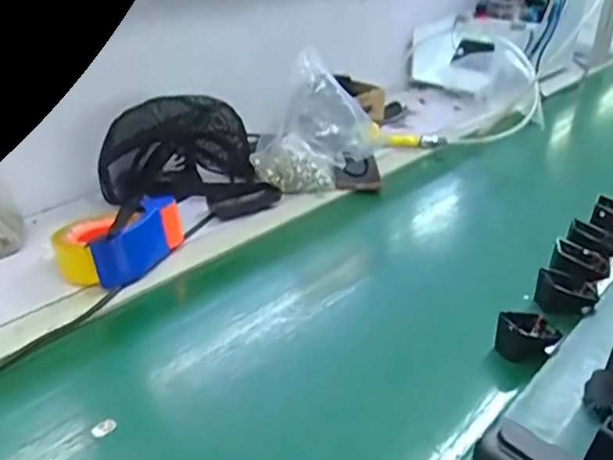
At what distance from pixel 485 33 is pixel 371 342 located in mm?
874

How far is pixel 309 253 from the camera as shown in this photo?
3.709 ft

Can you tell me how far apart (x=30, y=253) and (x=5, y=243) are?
3.4 centimetres

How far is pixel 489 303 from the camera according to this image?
1.155 m

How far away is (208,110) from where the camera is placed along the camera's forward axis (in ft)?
3.213

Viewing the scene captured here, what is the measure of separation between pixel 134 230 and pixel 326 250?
461mm

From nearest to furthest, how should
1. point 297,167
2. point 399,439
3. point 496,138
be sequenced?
point 297,167 < point 399,439 < point 496,138

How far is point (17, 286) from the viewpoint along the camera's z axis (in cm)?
75.0

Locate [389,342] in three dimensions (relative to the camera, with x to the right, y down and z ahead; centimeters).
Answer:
(16.3, 22.0, 122.2)

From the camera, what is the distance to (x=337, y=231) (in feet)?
3.683

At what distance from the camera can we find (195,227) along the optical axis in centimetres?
86.7

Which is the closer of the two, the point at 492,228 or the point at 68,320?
the point at 68,320

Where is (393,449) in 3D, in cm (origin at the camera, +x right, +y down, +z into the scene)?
(17.2, 43.2, 122.7)

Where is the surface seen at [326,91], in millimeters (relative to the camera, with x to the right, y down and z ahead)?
(30, -211, 953)

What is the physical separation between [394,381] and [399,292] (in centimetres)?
18.1

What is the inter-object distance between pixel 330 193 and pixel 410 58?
2.178 feet

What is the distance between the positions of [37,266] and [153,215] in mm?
169

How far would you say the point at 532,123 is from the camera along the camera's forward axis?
4.523ft

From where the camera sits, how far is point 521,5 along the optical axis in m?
1.653

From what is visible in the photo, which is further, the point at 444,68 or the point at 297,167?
the point at 444,68

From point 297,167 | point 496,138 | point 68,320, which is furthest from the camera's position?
point 496,138

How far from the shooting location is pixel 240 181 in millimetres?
1025

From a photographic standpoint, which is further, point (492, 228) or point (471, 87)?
point (471, 87)
